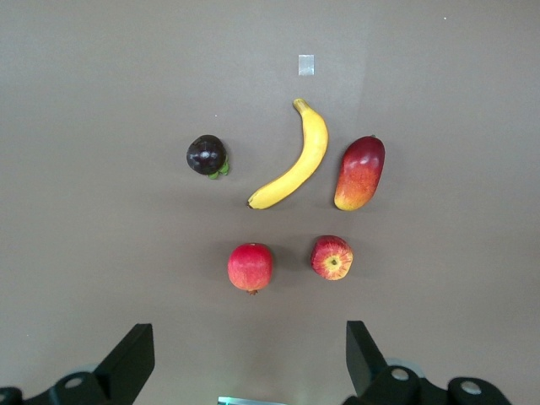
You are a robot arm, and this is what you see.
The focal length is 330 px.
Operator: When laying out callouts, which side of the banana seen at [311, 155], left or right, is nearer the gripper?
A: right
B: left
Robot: B
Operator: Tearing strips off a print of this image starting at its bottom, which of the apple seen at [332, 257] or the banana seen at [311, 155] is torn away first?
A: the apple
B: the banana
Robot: A
